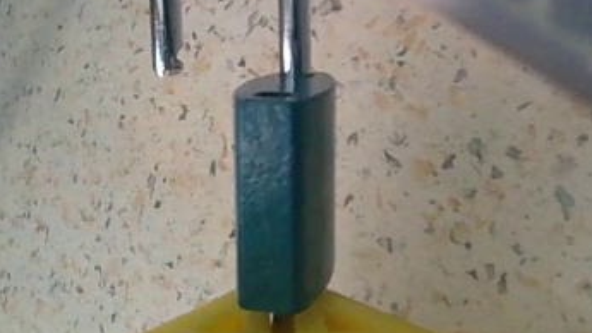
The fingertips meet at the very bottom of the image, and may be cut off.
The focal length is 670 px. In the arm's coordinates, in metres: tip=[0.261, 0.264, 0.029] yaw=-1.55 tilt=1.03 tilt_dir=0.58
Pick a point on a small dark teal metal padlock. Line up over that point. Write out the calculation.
Small dark teal metal padlock: pixel (283, 205)
Going straight down, the gripper lands at: (374, 323)
Gap right in the picture ≈ 0.015 m, ignoring height (the point only appears left of the landing spot because of the viewpoint)
Gap up in the picture ≈ 0.013 m
Picture right, in the arm's axes = (cos(yaw), sin(yaw)) = (cos(-1.55), sin(-1.55)) = (0.021, -1.000)
Picture up, in the arm's axes = (-sin(yaw), cos(yaw)) = (1.000, 0.021)
Move = gap right × picture right + gap up × picture up = 0.015 × (0.021, -1.000) + 0.013 × (1.000, 0.021) = (0.013, -0.015) m
Target = tip + move = (0.261, 0.264) + (0.013, -0.015) = (0.274, 0.249) m
Length of the move = √(0.013² + (-0.015)²) = 0.01985 m
Lined up already (within 0.02 m)? 0.01985 < 0.02, so yes
